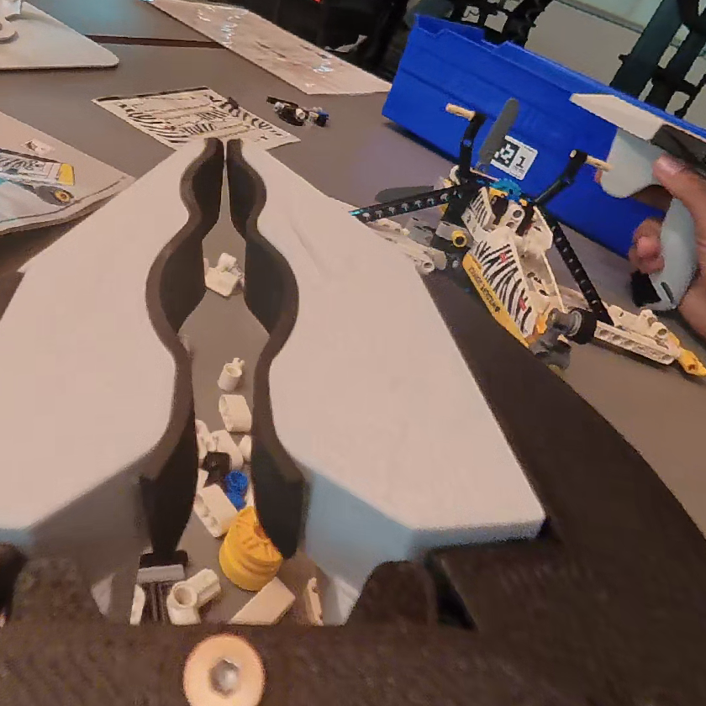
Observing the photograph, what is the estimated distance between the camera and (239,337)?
0.30m

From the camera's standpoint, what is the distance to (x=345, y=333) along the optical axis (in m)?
0.09

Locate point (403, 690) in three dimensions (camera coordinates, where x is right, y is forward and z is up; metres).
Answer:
(0.003, 0.057, -0.023)

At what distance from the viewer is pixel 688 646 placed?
6.8cm

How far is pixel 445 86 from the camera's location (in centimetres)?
62.6

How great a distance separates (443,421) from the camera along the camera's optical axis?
8.1 centimetres

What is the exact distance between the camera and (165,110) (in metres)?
0.47

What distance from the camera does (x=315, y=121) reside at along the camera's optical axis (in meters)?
0.59

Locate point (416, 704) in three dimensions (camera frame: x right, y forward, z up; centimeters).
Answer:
(0.3, 5.7, -2.4)

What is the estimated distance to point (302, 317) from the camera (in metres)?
0.09

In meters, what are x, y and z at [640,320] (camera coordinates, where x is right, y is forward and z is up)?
(0.176, 0.477, 0.030)

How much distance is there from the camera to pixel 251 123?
1.711 ft
